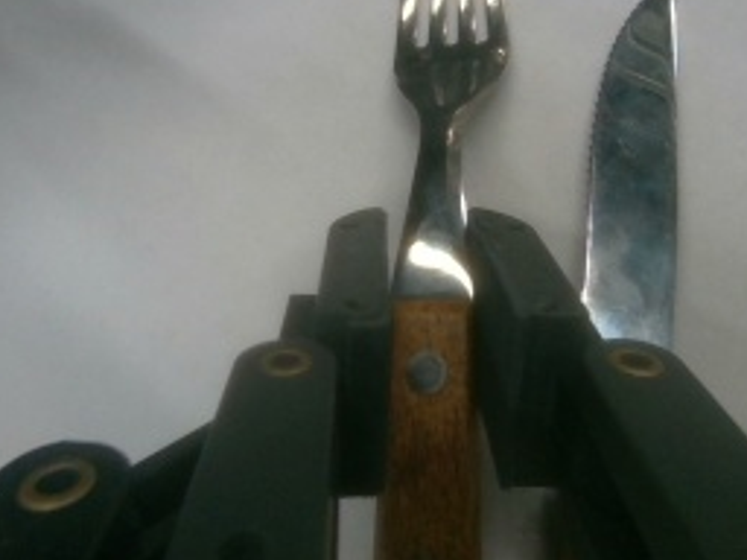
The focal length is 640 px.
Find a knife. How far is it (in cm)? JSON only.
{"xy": [631, 226], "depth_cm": 11.3}
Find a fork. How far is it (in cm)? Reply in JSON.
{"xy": [450, 62], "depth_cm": 11.9}
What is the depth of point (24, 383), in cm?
12.5
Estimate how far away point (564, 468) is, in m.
0.070
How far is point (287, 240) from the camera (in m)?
0.126
